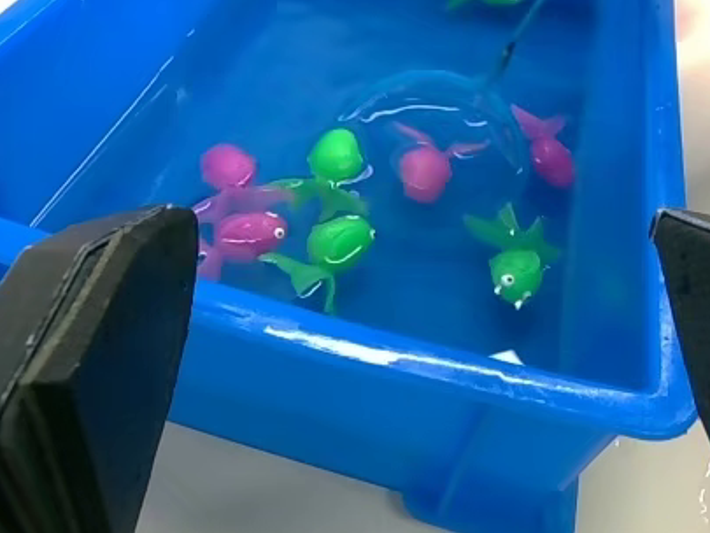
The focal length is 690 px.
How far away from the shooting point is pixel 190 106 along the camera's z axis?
0.281 meters

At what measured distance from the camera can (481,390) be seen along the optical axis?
135mm

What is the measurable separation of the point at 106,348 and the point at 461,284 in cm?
17.5

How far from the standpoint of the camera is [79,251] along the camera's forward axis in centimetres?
7.2

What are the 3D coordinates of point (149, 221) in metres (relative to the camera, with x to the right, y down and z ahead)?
(-0.024, -0.005, 0.081)

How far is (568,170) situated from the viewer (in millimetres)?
263

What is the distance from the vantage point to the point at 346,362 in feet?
0.454

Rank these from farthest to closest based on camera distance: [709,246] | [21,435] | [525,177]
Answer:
[525,177] > [709,246] > [21,435]

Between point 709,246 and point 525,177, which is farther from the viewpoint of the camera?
point 525,177

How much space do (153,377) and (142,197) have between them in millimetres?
179

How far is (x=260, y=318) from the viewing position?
0.462 feet

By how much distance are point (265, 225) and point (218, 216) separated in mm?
19

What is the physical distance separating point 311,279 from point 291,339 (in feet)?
0.271

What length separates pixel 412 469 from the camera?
0.622 ft

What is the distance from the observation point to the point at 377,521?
0.195 meters

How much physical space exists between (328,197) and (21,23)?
0.349ft

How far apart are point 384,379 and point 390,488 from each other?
2.86 inches

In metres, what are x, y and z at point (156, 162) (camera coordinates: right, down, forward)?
(-0.073, -0.038, 0.257)

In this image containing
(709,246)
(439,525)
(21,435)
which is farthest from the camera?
(439,525)

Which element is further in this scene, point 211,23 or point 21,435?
point 211,23

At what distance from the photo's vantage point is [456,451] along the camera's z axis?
173 mm

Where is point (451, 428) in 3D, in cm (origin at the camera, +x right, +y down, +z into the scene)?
(2.3, 3.8, 16.2)
